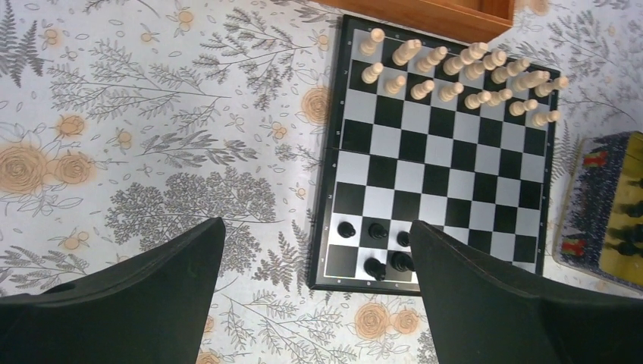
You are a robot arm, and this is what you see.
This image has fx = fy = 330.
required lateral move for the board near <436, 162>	Right
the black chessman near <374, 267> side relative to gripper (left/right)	Right
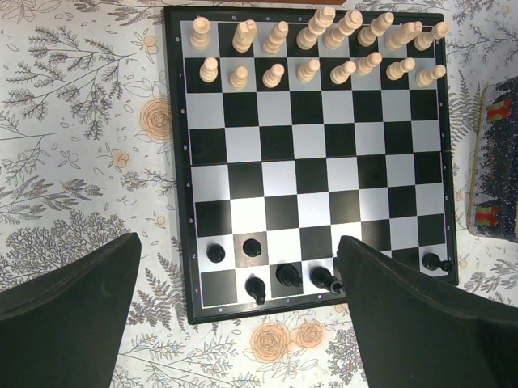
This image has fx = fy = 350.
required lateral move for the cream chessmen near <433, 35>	Right
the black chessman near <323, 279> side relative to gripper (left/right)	Right
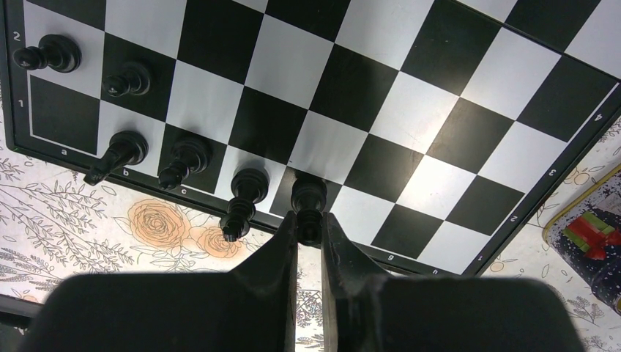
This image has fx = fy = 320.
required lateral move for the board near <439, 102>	Right
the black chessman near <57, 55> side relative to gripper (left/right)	Left
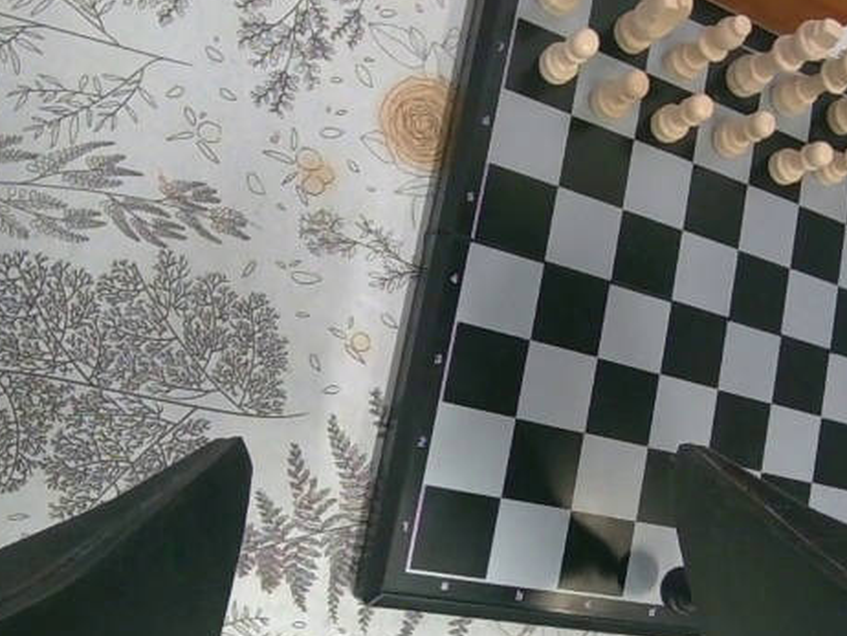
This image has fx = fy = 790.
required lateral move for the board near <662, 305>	Right
